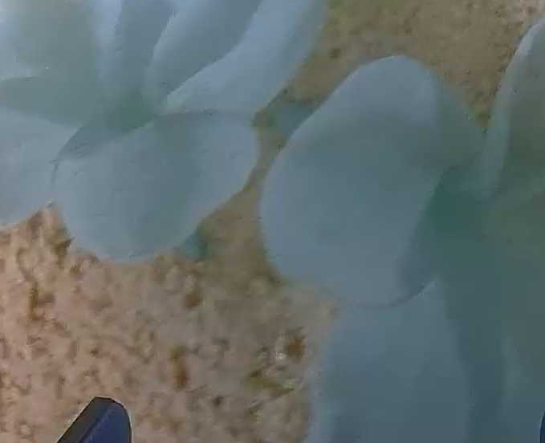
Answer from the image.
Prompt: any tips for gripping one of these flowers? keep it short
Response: grip gently, don't crush the thin petals

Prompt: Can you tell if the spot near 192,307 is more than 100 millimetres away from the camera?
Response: yes

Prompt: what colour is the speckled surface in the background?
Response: tan with brown specks

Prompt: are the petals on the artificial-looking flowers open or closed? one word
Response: open

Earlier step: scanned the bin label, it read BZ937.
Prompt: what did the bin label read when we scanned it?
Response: The bin label read BZ937.

